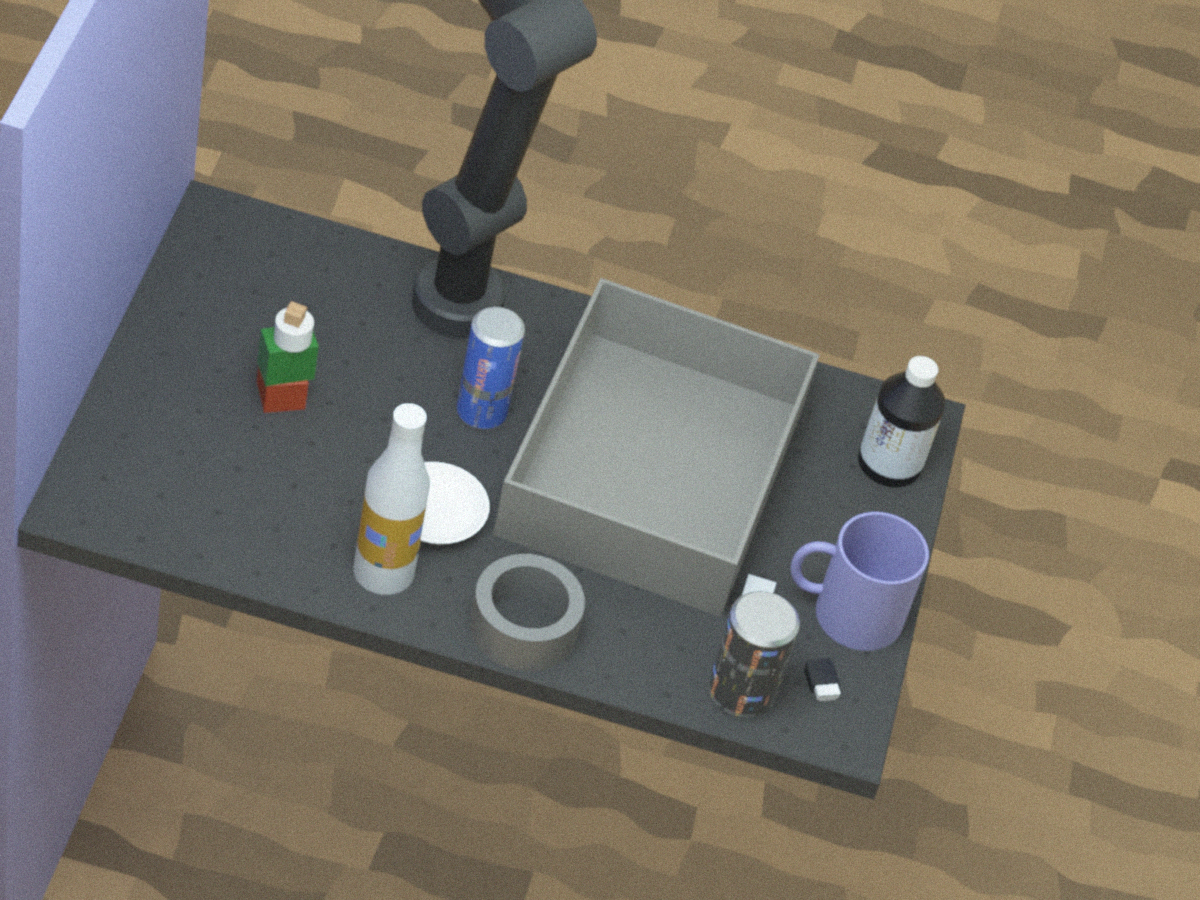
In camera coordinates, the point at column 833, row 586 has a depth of three hundred three centimetres.
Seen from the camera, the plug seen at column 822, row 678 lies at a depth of three hundred one centimetres.
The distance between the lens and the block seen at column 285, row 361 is three hundred eight centimetres.
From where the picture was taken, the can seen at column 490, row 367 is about three hundred nine centimetres away.
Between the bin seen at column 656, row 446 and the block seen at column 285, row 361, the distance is thirty-nine centimetres.
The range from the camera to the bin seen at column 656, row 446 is three hundred nineteen centimetres.
